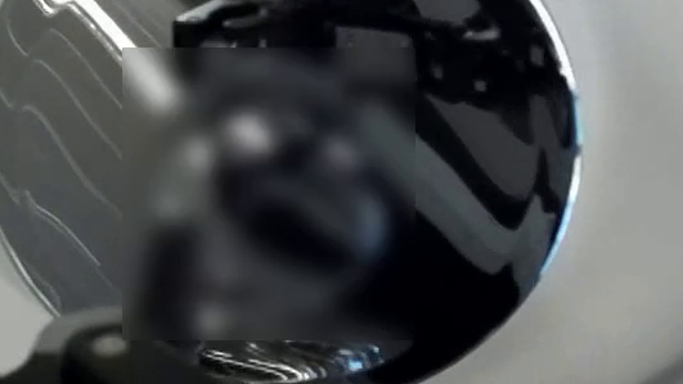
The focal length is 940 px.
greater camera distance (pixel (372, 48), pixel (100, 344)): Pixel (372, 48).
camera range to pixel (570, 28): 7.9 in.
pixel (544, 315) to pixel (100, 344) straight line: 5.7 in.
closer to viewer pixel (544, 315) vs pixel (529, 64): Pixel (529, 64).
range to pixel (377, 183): 7.9 in.
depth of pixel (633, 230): 8.8 in.
